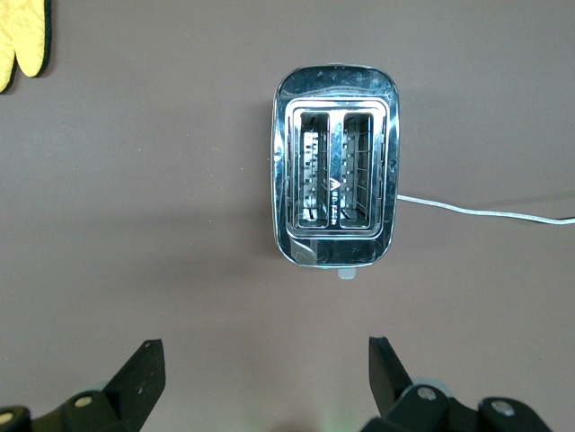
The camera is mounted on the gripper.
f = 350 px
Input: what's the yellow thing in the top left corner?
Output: Looks like part of a yellow glove with dark edging
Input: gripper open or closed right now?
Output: The gripper is open, with its two black fingers spread well apart.
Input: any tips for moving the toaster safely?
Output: Unplug it, let it cool, and don't tug the cord
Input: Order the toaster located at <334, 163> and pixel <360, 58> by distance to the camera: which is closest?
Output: the toaster located at <334, 163>
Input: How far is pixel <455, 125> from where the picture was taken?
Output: 58 centimetres
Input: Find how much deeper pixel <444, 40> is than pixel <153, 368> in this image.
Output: 42 centimetres
